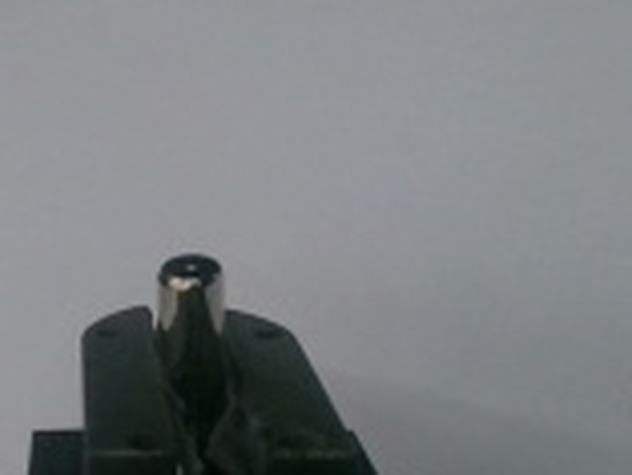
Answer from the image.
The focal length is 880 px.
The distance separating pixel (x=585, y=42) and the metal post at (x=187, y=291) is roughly 12 centimetres.
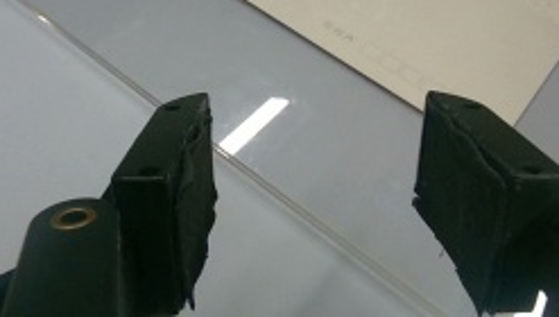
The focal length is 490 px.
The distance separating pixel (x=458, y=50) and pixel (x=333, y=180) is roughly 10 centimetres.
